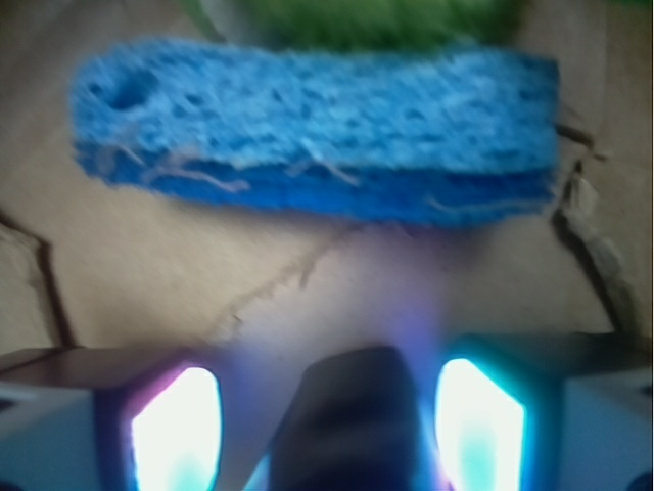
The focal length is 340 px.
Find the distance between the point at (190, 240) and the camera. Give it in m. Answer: 0.074 metres
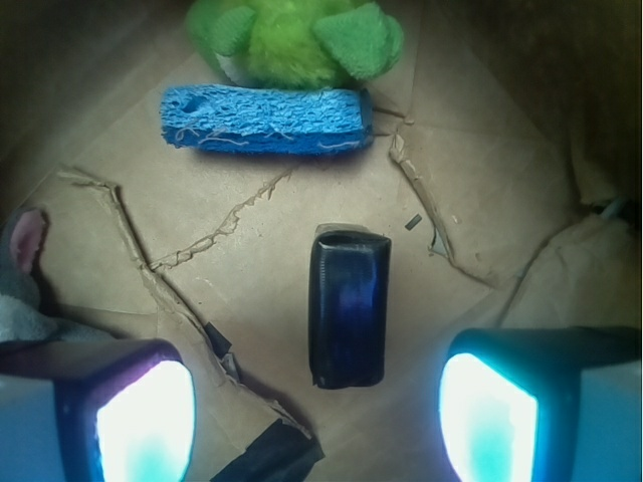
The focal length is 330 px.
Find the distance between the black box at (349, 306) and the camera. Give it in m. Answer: 0.097 metres
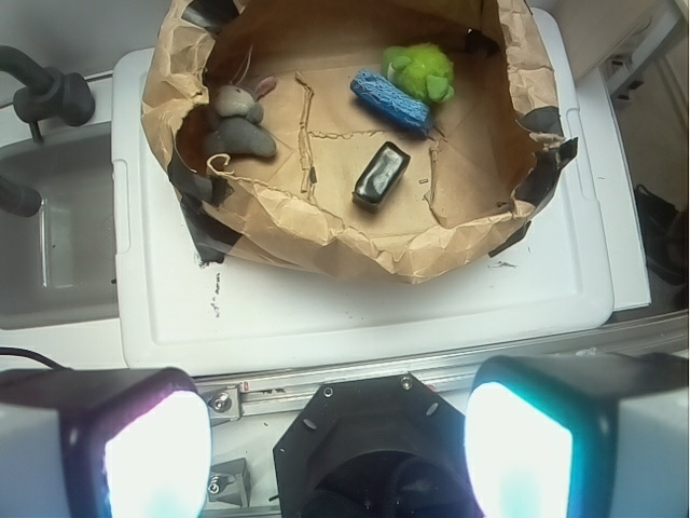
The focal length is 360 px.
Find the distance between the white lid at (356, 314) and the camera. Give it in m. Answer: 0.289 metres
